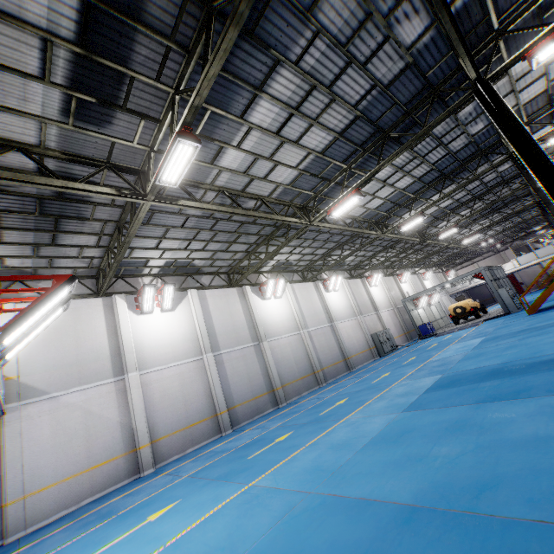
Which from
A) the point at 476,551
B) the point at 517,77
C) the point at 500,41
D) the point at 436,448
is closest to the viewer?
the point at 476,551

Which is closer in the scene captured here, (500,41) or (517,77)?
(500,41)

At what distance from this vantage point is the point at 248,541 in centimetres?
432

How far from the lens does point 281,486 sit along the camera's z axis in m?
5.87

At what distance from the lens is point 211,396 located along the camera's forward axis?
14570 millimetres

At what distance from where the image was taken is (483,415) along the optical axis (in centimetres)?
583

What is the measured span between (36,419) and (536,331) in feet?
68.5

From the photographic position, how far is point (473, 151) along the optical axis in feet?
47.5

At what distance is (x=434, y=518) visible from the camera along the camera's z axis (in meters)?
3.43

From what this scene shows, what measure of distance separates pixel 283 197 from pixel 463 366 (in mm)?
10137

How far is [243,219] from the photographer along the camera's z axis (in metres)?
13.3

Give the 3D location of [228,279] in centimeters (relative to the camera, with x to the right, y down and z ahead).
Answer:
(-330, 15, 1870)

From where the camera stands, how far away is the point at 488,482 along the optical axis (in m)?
3.74

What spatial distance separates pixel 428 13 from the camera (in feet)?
23.1

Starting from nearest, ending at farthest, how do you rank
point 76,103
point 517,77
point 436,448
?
point 436,448 → point 76,103 → point 517,77

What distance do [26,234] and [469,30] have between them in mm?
15248

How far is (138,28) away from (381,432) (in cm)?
1037

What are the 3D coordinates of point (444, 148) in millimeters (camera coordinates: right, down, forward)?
(7932, -6087, 13117)

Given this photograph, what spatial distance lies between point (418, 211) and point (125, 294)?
56.9 feet

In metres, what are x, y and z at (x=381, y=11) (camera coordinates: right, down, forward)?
(2.49, -6.34, 6.62)

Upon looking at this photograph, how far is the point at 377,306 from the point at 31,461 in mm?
27572

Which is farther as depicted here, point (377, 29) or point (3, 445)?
point (3, 445)

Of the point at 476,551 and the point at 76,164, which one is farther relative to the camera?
the point at 76,164
